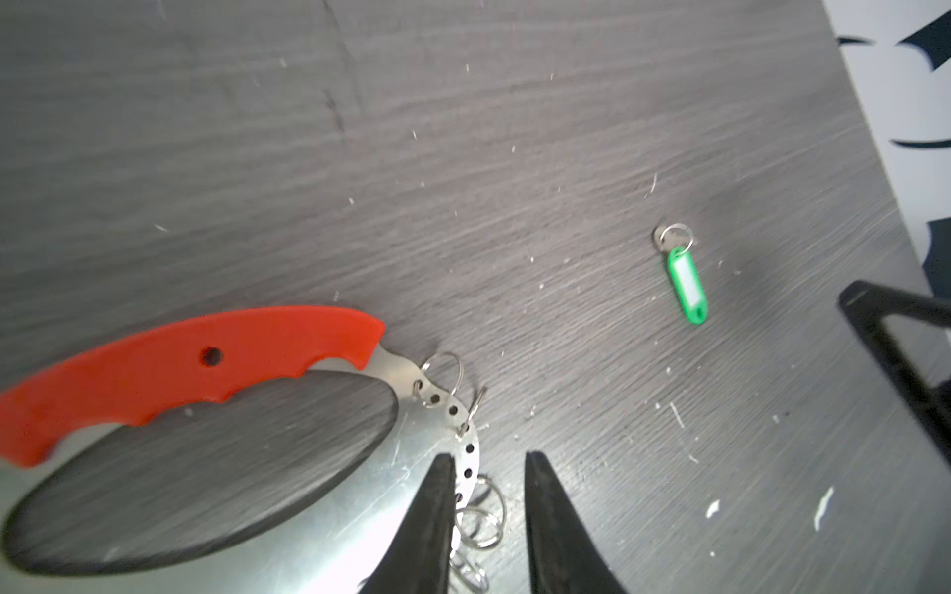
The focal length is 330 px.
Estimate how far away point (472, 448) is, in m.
0.150
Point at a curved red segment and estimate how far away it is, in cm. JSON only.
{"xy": [196, 360], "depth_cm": 11.6}
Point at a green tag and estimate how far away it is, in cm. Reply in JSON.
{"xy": [685, 277], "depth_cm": 21.0}
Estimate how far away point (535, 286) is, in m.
0.174
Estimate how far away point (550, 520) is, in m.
0.069
